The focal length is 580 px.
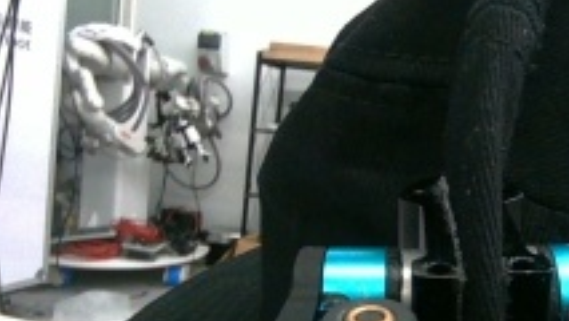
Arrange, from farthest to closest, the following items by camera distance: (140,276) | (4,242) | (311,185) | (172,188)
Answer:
1. (172,188)
2. (140,276)
3. (4,242)
4. (311,185)

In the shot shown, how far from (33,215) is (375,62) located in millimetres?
2597

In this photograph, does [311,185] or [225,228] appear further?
[225,228]

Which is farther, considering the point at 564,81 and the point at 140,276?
the point at 140,276

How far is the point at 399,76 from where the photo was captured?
0.429 feet

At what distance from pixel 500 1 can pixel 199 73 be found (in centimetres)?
371.6

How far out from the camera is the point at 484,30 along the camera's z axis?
0.09m

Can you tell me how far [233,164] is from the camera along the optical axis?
3.65m

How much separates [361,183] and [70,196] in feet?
10.63

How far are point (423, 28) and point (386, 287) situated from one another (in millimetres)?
69

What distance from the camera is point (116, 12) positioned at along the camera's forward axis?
386.8 cm

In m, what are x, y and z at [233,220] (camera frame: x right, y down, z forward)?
(-0.294, 0.370, 3.637)

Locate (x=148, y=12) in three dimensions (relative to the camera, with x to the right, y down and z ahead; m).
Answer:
(-0.818, -0.914, 3.901)

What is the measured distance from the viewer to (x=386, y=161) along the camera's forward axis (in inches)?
5.48

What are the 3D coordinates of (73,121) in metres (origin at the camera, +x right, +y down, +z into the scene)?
(-0.964, -0.173, 2.964)

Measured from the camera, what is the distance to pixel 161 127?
329.2cm

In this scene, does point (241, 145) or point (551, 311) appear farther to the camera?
point (241, 145)

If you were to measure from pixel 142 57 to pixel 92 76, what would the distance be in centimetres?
33.1

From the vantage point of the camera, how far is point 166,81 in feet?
11.22

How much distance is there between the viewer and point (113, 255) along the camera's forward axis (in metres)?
2.95

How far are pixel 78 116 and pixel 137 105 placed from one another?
31.5 cm

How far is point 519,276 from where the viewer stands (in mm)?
79

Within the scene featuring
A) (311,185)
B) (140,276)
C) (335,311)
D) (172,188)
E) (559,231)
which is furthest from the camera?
(172,188)
